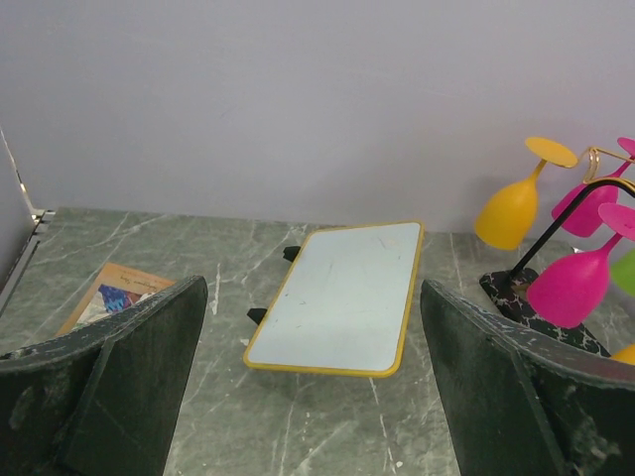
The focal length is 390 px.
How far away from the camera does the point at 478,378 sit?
97mm

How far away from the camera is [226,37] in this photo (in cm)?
52.3

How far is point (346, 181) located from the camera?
72.6 centimetres

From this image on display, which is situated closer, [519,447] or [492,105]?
[519,447]

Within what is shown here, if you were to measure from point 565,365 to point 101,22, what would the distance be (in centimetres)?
60.5

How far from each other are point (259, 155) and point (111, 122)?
0.230 m

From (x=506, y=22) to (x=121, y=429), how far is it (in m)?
0.669

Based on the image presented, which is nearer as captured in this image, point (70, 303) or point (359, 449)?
point (359, 449)

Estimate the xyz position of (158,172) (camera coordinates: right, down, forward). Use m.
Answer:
(-0.269, -0.117, 0.657)

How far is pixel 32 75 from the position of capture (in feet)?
1.703

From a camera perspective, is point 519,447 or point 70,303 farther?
point 70,303

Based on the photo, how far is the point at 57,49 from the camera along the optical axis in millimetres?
502

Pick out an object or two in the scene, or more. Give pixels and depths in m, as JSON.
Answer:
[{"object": "small printed card", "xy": [114, 298], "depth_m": 0.556}]

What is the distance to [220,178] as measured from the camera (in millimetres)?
684

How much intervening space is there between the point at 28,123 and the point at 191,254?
0.304 metres

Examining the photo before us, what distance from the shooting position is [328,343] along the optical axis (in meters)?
0.485

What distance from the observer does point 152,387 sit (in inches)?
4.03

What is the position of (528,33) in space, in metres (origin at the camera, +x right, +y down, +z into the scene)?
(0.314, -0.308, 0.569)
